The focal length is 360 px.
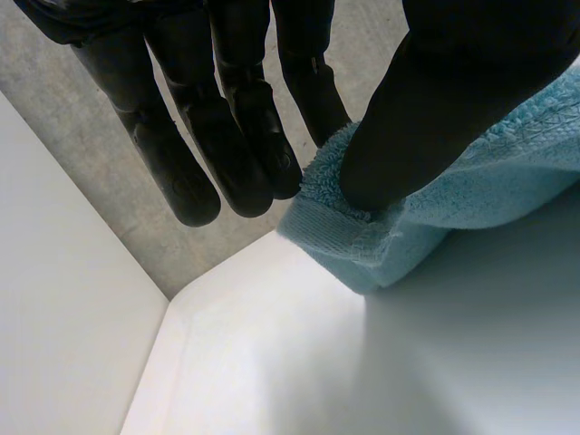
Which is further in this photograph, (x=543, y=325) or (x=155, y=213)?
(x=155, y=213)

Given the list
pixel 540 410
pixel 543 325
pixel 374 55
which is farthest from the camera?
pixel 374 55

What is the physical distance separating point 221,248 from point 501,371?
52.9cm

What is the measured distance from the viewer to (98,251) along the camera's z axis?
519mm

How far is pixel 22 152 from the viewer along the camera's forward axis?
484 millimetres

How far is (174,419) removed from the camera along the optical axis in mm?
308

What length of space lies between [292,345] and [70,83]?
532mm

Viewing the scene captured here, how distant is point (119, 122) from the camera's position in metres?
0.572

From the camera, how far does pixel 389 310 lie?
0.255m

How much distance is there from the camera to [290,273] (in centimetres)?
42.2

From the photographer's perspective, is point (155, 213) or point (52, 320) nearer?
point (52, 320)

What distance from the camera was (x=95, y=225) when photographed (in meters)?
0.555

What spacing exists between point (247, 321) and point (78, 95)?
45.3cm

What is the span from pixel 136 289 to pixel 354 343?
1.365ft

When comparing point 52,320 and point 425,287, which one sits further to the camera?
point 52,320

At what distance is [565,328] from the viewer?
165 millimetres

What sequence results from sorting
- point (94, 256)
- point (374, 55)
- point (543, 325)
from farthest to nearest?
point (374, 55)
point (94, 256)
point (543, 325)

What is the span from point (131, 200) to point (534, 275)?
57.8cm

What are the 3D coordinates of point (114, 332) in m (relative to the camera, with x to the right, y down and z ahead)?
(-0.219, 0.139, 0.439)

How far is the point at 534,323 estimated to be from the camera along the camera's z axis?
0.176m

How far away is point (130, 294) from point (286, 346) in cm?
32.9

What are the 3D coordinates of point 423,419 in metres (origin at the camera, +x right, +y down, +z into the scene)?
(0.065, 0.097, 0.172)

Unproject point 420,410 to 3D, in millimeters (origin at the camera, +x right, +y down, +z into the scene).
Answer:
(65, 95, 176)
